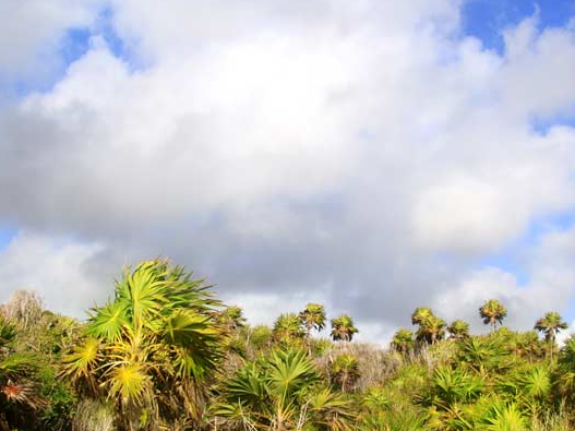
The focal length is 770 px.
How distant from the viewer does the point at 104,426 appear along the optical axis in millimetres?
17924

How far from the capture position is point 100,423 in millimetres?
18097

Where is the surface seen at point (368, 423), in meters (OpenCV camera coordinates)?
(1.95, 5.05, 18.54)

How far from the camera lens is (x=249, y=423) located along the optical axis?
1670 cm

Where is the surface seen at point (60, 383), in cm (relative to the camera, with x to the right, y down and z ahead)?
(-787, 587, 2683)

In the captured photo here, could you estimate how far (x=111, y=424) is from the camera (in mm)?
16783

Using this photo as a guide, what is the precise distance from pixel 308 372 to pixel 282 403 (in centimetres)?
99

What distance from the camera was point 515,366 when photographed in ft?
93.6

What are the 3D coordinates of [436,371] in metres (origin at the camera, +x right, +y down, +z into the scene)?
(4.85, 5.08, 24.86)

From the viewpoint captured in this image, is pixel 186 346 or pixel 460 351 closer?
pixel 186 346

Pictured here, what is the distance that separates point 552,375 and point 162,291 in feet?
50.5

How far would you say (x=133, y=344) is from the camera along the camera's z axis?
46.9 ft

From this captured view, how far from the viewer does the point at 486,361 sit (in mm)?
29004

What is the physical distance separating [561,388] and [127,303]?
15.4 meters

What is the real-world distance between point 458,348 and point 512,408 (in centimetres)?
1218

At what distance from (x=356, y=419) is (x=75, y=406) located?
12.1 meters

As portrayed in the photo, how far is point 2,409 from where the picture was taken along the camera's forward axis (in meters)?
23.1

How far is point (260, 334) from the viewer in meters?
46.6

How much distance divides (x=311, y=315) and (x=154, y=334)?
4291cm
